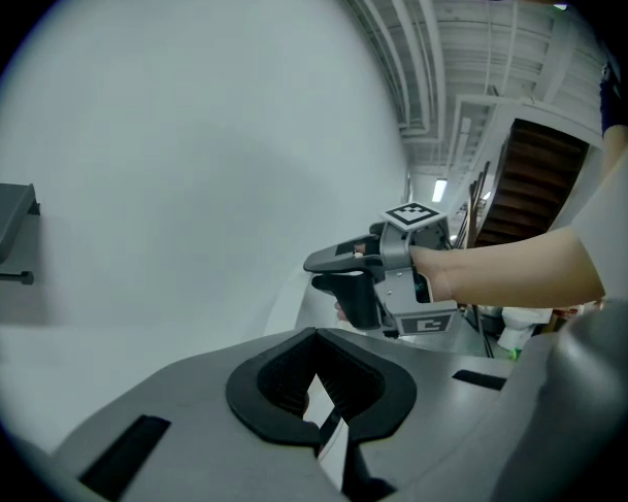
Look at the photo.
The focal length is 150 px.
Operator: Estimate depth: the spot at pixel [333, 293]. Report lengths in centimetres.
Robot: Around 22.3 cm.
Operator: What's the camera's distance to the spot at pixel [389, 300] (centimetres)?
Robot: Around 13.3 cm.
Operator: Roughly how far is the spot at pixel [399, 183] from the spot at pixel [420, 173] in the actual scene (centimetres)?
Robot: Roughly 149.0 cm.
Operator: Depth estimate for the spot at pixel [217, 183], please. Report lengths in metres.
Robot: The depth is 0.224 m.
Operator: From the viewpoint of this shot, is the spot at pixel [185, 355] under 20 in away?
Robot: yes
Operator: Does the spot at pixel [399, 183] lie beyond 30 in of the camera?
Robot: yes
